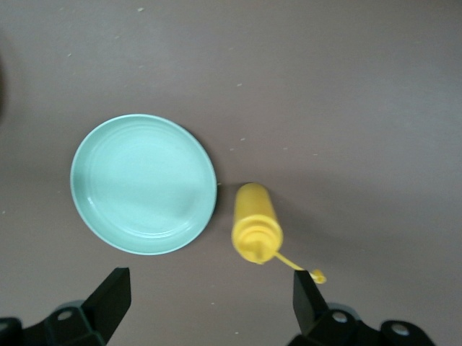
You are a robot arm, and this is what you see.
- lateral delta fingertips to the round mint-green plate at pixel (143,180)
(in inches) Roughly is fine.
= left by 5
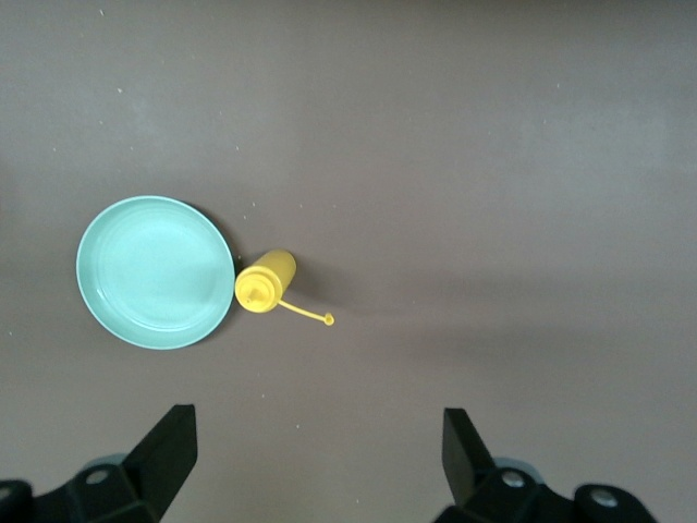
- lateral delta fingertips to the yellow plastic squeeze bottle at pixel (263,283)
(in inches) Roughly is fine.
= left by 3
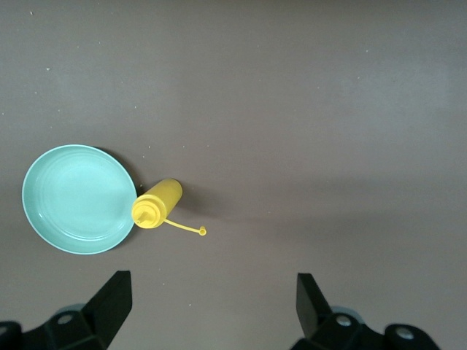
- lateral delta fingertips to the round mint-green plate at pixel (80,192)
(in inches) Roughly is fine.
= left by 10
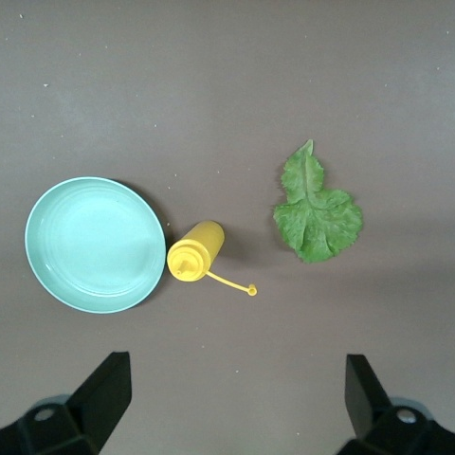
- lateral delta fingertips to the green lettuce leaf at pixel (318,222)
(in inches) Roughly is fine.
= right by 4
